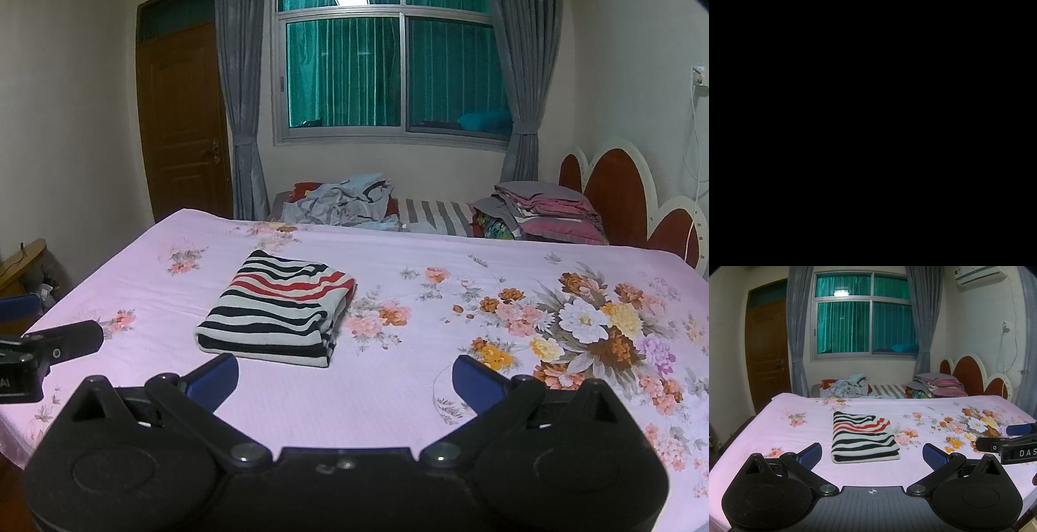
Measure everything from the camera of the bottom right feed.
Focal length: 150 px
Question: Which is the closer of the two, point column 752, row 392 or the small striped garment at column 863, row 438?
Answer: the small striped garment at column 863, row 438

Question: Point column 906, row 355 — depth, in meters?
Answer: about 2.272 m

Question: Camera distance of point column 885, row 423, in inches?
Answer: about 25.1 in

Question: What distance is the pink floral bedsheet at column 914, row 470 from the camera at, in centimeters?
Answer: about 39.3 cm

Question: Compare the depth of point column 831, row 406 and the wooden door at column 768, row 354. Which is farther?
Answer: the wooden door at column 768, row 354

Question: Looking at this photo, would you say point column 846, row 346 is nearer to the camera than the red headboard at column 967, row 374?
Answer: nope

